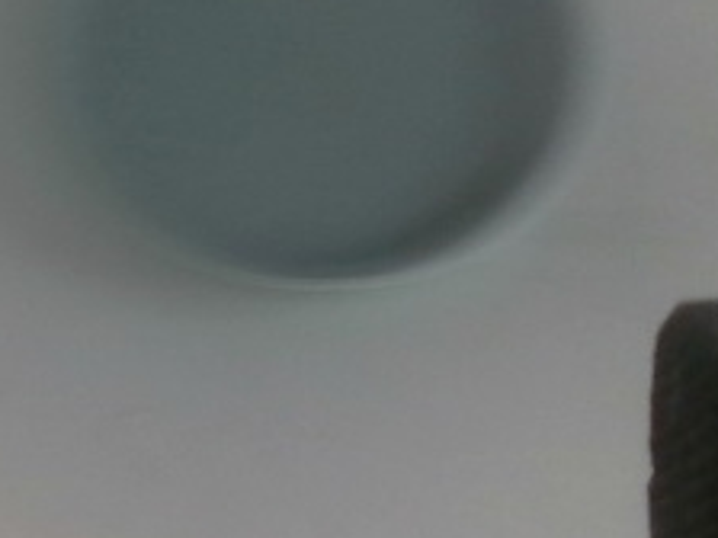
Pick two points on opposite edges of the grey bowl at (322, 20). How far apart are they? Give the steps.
Actual size ~ 18.0 cm
Edge pixels: (68, 52), (572, 52)
Size in the image = 572 - 68 = 504 px
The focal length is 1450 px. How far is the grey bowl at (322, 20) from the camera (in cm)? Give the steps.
Distance = focal length * actual size / size in the image = 1450 * 18.0 / 504 = 51.8 cm
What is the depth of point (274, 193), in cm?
49.2
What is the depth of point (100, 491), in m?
0.45
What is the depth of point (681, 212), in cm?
48.5
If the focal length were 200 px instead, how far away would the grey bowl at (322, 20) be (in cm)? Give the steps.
Distance = focal length * actual size / size in the image = 200 * 18.0 / 504 = 7.1 cm
